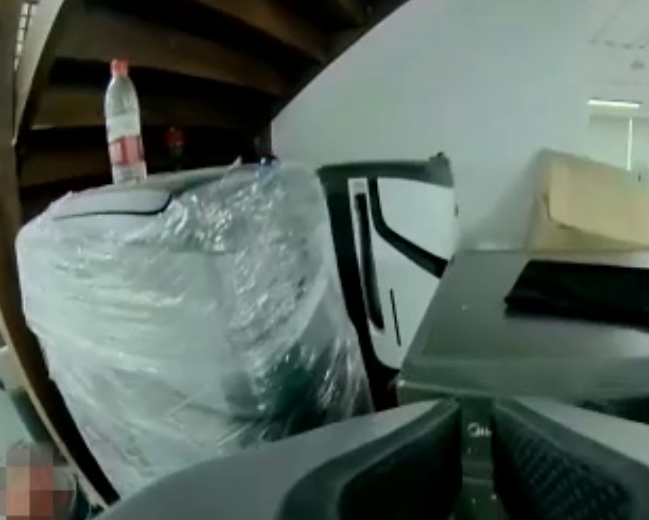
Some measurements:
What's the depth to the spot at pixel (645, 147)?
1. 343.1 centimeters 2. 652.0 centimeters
1. 343.1 centimeters

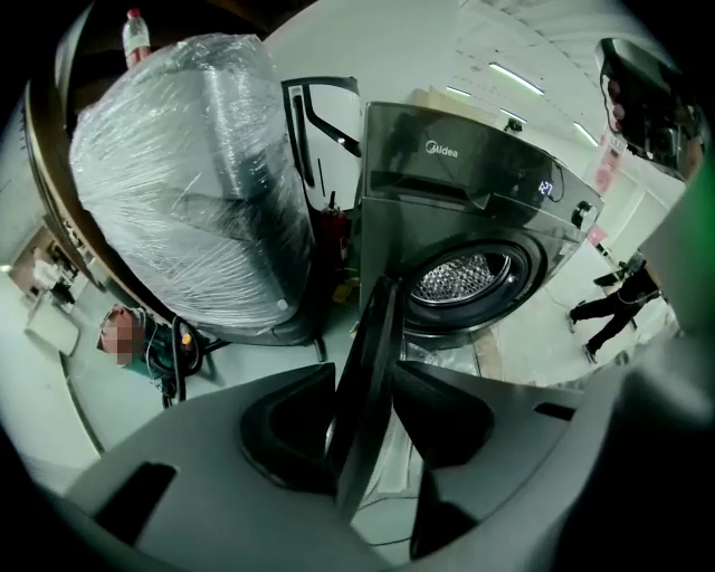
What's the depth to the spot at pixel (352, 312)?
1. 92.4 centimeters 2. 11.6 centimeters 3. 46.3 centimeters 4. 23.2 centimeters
1. 92.4 centimeters

